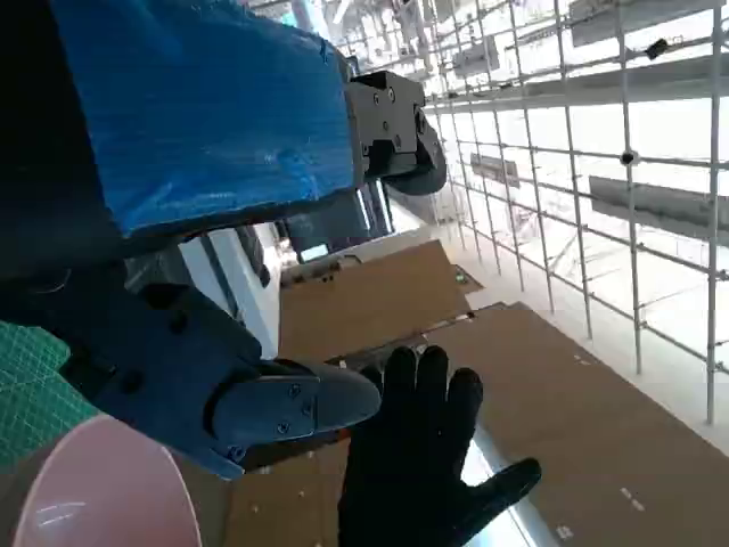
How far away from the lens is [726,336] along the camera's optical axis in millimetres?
2453

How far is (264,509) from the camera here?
7.470ft

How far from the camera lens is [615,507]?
6.052ft

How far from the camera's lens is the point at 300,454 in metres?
2.529

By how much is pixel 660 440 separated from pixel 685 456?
0.366ft

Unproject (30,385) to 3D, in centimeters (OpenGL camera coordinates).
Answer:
(-26.7, -8.8, -35.5)

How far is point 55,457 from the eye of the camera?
10.64 inches

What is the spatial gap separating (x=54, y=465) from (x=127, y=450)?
0.043 meters

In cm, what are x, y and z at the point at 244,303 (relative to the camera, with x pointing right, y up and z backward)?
(-28.8, -6.6, -108.4)

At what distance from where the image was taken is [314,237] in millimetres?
1301

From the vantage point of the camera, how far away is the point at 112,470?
0.996 ft

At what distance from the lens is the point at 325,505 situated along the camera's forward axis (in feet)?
7.313

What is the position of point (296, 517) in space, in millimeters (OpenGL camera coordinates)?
(-328, -1197, -2201)

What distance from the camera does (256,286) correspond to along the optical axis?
3.817 feet
